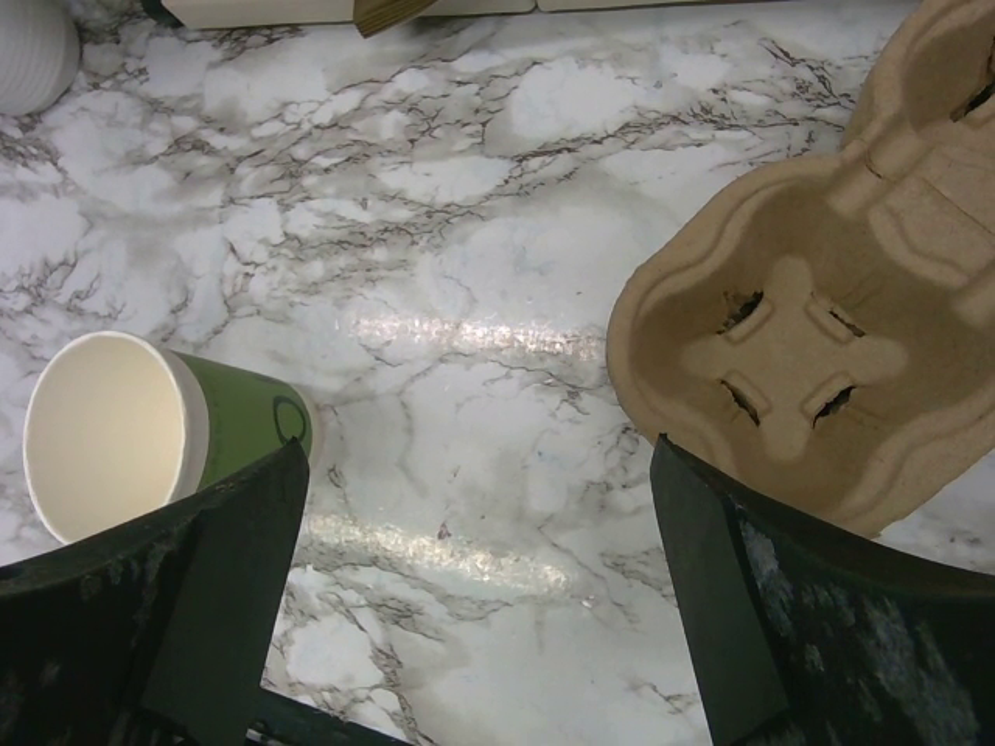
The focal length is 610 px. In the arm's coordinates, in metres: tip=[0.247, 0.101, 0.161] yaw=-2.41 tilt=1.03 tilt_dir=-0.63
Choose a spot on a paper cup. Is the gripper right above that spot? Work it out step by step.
Paper cup: at (136, 426)
Spot straight below the gripper: (591, 452)
Offset right in the image ≈ -0.194 m
Offset up in the image ≈ 0.014 m
Image right, in the arm's axes = (cos(yaw), sin(yaw)) = (cos(-2.41), sin(-2.41)) = (-0.744, -0.668)
Image up, in the arm's axes = (-sin(yaw), cos(yaw)) = (0.668, -0.744)
Move = offset right * image right + offset up * image up = -0.194 * (-0.744, -0.668) + 0.014 * (0.668, -0.744) = (0.154, 0.119) m
New position = tip + move = (0.247, 0.101) + (0.154, 0.119) = (0.401, 0.220) m
Distance to move = sqrt(0.154^2 + 0.119^2) = 0.195 m
Lined up (within 0.02 m)? 0.195 >= 0.02, so no
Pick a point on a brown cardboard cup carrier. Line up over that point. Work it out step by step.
Brown cardboard cup carrier: at (806, 334)
Spot straight below the gripper: (591, 452)
Offset right in the image ≈ 0.088 m
Offset up in the image ≈ 0.042 m
Image right, in the arm's axes = (cos(yaw), sin(yaw)) = (cos(-2.41), sin(-2.41)) = (-0.744, -0.668)
Image up, in the arm's axes = (-sin(yaw), cos(yaw)) = (0.668, -0.744)
Move = offset right * image right + offset up * image up = 0.088 * (-0.744, -0.668) + 0.042 * (0.668, -0.744) = (-0.037, -0.090) m
New position = tip + move = (0.247, 0.101) + (-0.037, -0.090) = (0.210, 0.011) m
Distance to move = sqrt((-0.037)^2 + (-0.090)^2) = 0.097 m
Lined up already (within 0.02 m)? 0.097 >= 0.02, so no
